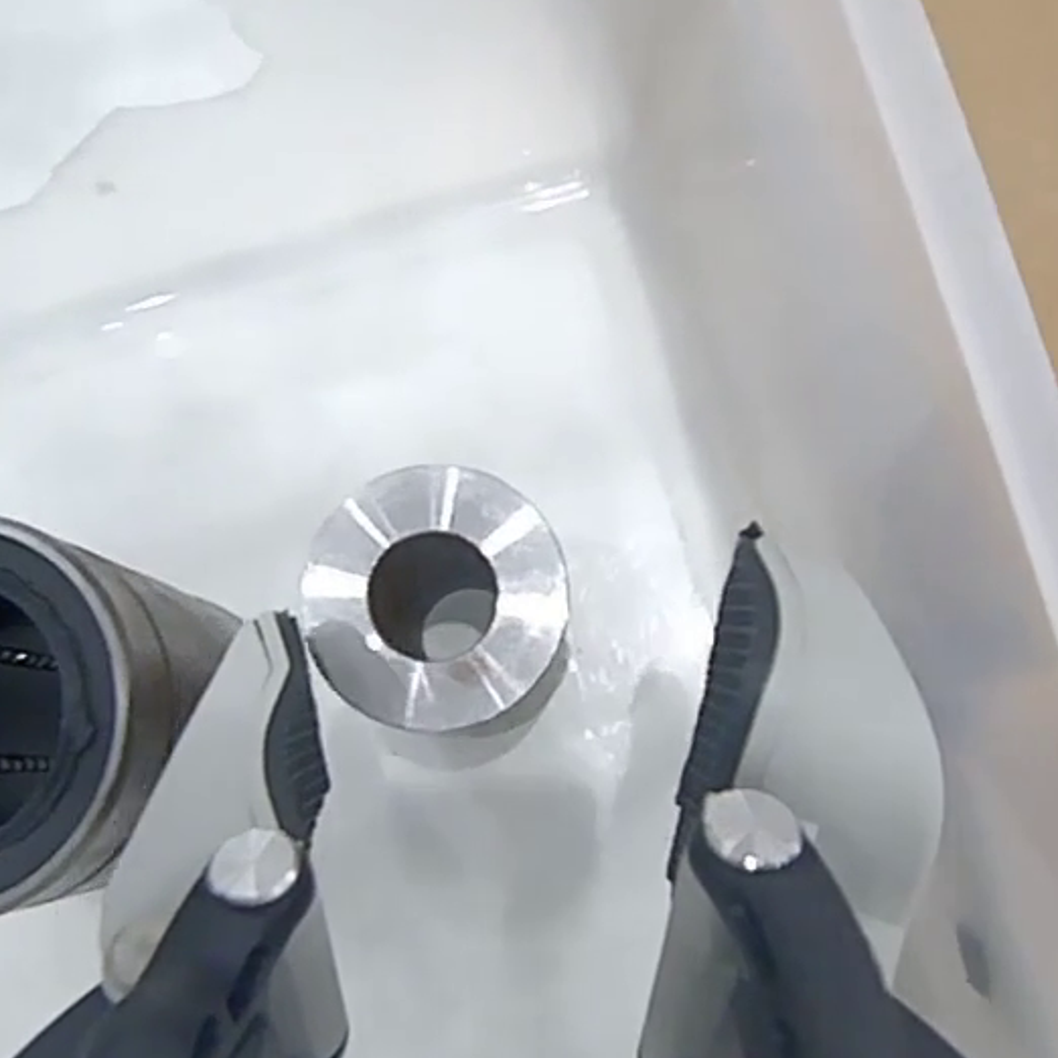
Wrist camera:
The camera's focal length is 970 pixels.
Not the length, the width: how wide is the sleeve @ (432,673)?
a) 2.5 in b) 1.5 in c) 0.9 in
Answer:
b
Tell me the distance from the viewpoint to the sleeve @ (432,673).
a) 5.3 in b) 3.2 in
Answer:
a
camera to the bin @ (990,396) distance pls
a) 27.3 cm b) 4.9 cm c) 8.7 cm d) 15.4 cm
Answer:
c
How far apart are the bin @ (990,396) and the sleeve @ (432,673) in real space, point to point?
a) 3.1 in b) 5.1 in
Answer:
a
